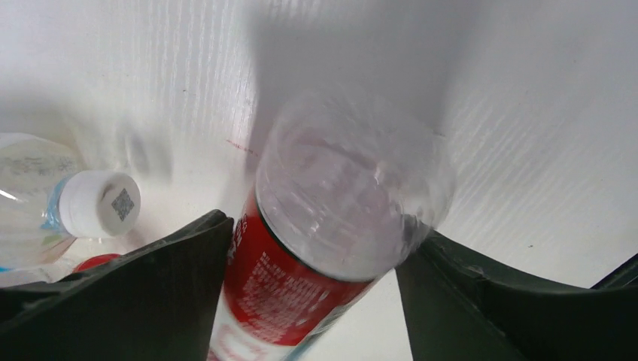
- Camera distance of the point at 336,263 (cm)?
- 10.2 cm
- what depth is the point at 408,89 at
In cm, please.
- 13.7 cm
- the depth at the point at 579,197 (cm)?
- 15.6 cm
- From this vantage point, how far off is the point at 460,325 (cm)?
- 7.9 cm
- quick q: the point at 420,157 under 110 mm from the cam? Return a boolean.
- false
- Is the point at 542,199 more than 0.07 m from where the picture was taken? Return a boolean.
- true
